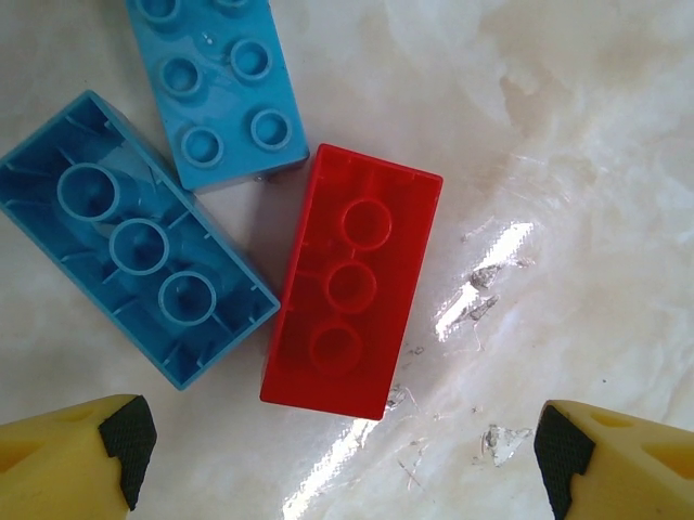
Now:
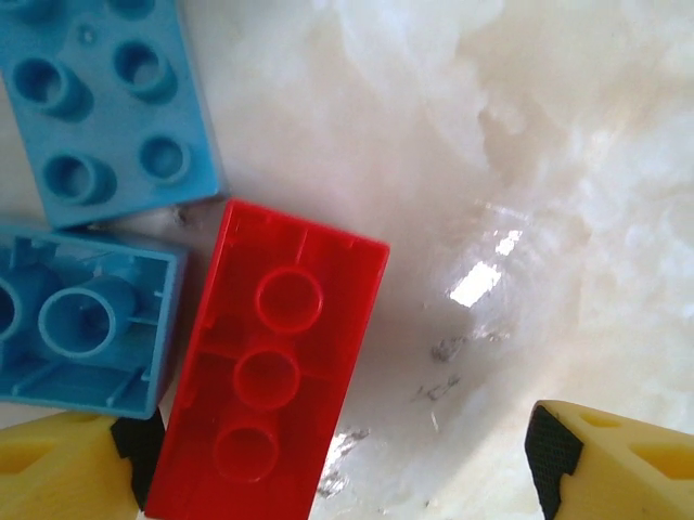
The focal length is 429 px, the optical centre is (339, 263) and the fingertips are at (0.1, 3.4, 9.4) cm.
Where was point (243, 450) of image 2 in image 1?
[333, 348]
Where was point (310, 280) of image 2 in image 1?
[382, 207]
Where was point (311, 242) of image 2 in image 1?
[382, 177]
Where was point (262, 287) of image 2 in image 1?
[345, 214]
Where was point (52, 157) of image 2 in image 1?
[186, 133]
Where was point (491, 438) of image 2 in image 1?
[525, 351]
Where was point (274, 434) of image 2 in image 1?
[358, 334]
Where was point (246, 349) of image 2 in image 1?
[334, 265]
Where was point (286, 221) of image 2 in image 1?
[363, 160]
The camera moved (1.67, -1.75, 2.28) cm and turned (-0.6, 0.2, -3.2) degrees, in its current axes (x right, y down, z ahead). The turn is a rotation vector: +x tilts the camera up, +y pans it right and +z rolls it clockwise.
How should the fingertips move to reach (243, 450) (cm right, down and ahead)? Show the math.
In image 1: (333, 348)
Lens distortion: small
Without the rotation = (333, 348) rotated by (0.6, -0.2, 3.2) degrees = (327, 343)
Disparity in y = 343 - 450 = -107 px
Pixels from centre = 343 - 263 = 80 px
Depth = (focal length × move down - pixels from centre × move ahead) / disparity = (429 × (-1.75) - 80 × 2.28) / (-107) = (-750.75 - 182.4) / (-107) = -933.15 / (-107) = 8.7 cm
Right of the camera = (x - centre x) × depth / focal length = (243 - 339) × 8.7 / 429 = -1.9 cm
Down from the camera = (y - centre y) × depth / focal length = (450 - 263) × 8.7 / 429 = 3.8 cm
Offset = (right, down, depth) - fingertips = (-1.9, 3.8, 8.7) - (0.1, 3.4, 9.4) = (-2.0, 0.4, -0.7) cm
Would closing now pinch that exact spot? maybe
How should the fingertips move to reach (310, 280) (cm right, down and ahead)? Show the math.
In image 1: (382, 207)
Lens distortion: small
Without the rotation = (382, 207) rotated by (0.6, -0.2, 3.2) degrees = (384, 205)
Disparity in y = 205 - 280 = -75 px
Pixels from centre = 205 - 263 = -58 px
Depth = (focal length × move down - pixels from centre × move ahead) / disparity = (429 × (-1.75) - (-58) × 2.28) / (-75) = (-750.75 - (-132.24)) / (-75) = -618.51 / (-75) = 8.2 cm
Right of the camera = (x - centre x) × depth / focal length = (310 - 339) × 8.2 / 429 = -0.6 cm
Down from the camera = (y - centre y) × depth / focal length = (280 - 263) × 8.2 / 429 = 0.3 cm
Offset = (right, down, depth) - fingertips = (-0.6, 0.3, 8.2) - (0.1, 3.4, 9.4) = (-0.7, -3.1, -1.2) cm
Would closing now pinch that exact spot? no
